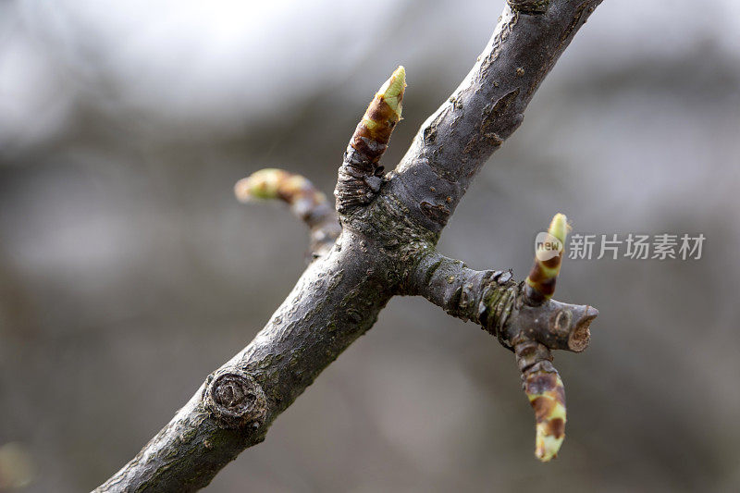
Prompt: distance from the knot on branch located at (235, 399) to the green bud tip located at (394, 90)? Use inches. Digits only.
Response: 2.0

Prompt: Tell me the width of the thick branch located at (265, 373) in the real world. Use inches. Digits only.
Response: 0.4

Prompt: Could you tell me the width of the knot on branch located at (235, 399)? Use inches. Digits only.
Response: 0.3

